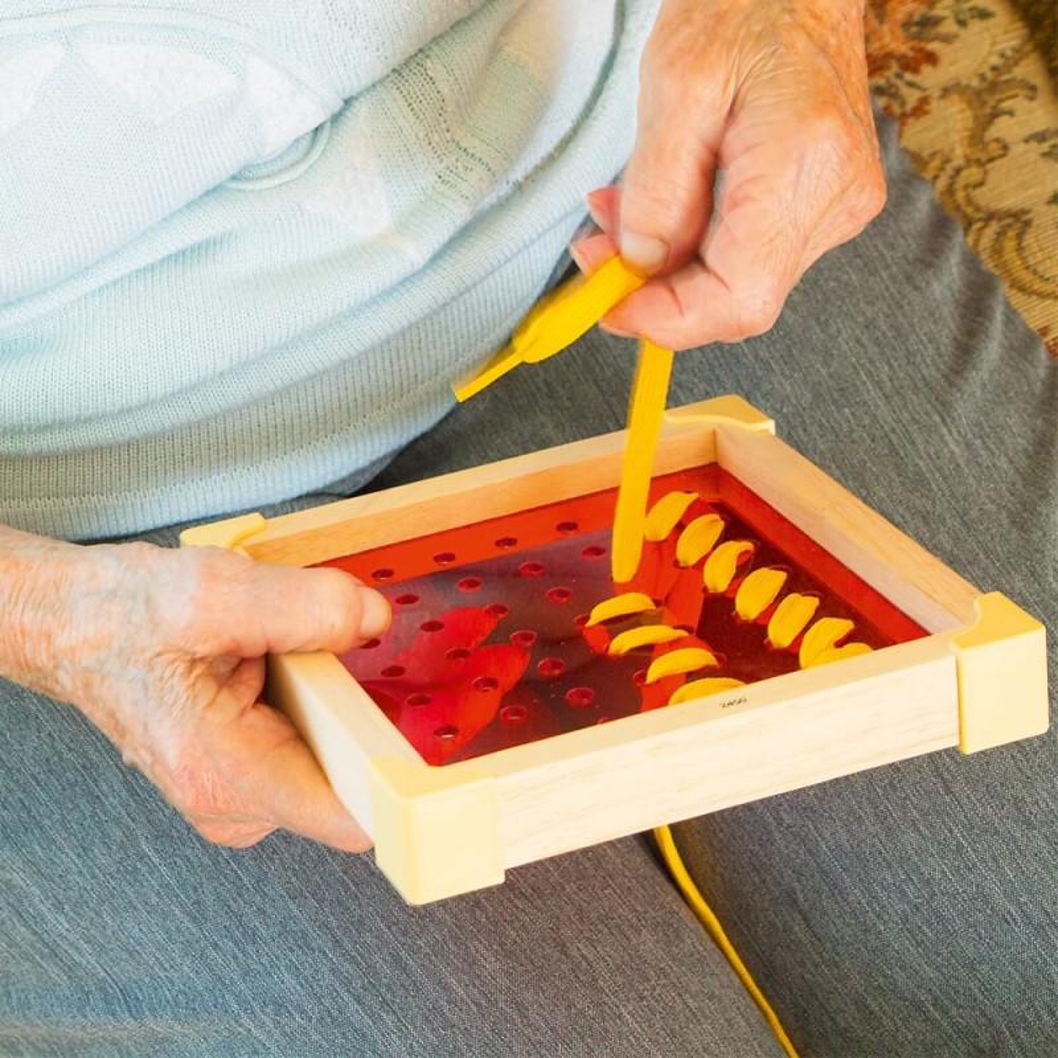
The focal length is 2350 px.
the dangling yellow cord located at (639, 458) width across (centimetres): 0.8
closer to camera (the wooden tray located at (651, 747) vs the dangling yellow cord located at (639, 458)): wooden tray
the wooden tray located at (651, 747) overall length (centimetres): 20.7
